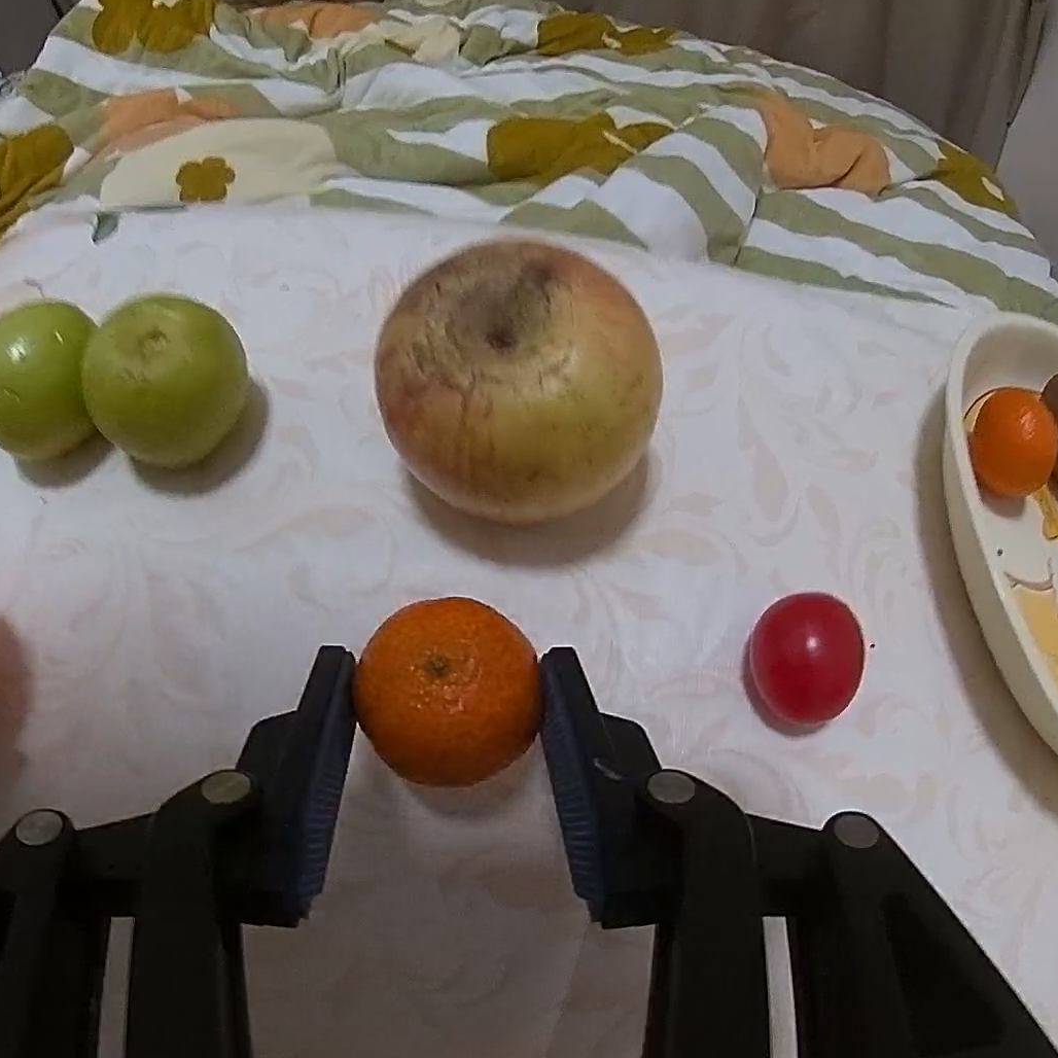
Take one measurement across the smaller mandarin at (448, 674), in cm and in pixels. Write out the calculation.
Actual size ≈ 3.6 cm
Opposite edges: (448, 597), (448, 787)
Apparent size = 787 - 597 = 190 px
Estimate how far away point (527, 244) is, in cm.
14.5
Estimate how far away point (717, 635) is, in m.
0.155
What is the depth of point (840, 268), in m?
0.510
